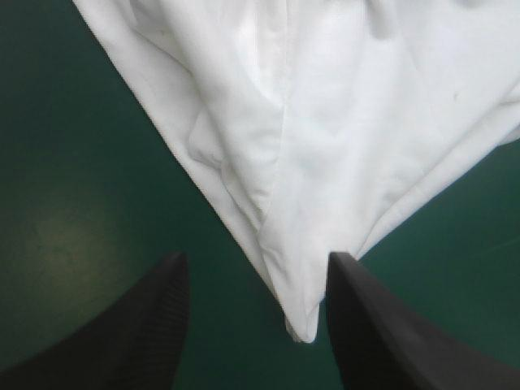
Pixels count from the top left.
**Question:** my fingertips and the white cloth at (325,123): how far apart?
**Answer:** roughly 14.8cm

